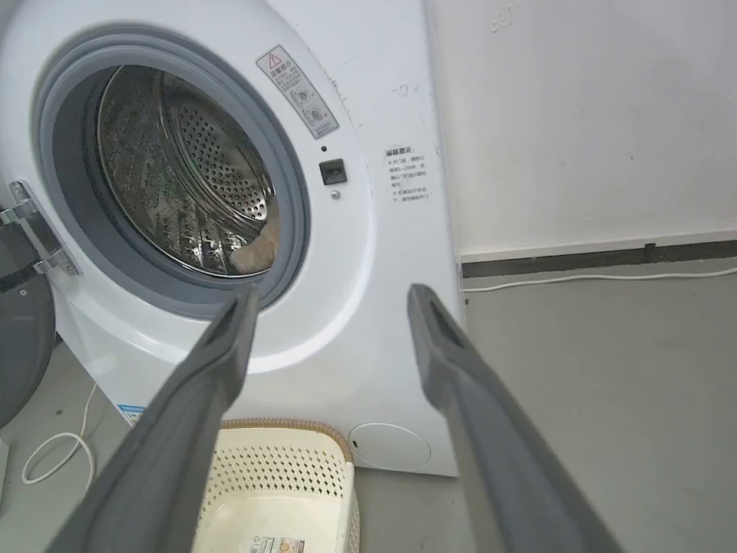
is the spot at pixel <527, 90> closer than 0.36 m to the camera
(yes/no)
no
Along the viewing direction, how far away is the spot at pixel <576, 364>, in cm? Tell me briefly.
In this image, the depth of the spot at pixel <576, 364> is roughly 70.9 cm.
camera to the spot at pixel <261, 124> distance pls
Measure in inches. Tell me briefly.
Looking through the camera, the spot at pixel <261, 124> is about 12.9 in away.
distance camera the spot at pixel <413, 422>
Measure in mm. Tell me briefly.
The distance between the lens and the spot at pixel <413, 422> is 491 mm.
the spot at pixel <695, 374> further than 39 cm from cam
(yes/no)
yes
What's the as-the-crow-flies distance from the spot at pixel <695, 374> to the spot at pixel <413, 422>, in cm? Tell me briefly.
Going straight from the spot at pixel <695, 374> to the spot at pixel <413, 422> covers 49.1 cm.
